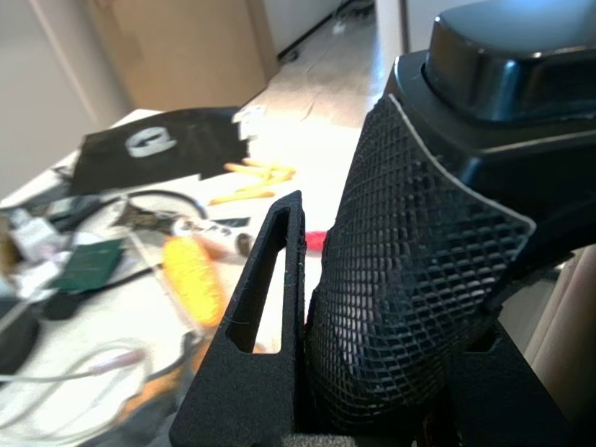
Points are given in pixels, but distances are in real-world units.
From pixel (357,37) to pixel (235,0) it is 0.98 meters.
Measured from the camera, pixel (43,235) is 0.62 meters away.
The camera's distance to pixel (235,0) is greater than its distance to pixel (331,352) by 2.65 meters.
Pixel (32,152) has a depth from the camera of 1.74 meters.
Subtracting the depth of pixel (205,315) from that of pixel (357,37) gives 2.85 meters.
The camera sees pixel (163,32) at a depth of 2.33 meters.
